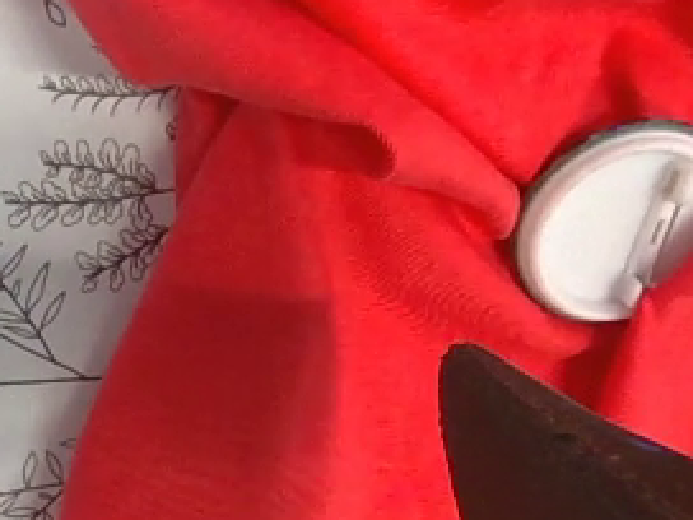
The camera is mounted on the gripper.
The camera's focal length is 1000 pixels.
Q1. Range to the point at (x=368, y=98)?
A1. 14.9 cm

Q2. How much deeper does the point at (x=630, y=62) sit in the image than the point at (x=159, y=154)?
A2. 2.8 cm

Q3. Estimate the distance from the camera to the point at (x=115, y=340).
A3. 16.8 cm

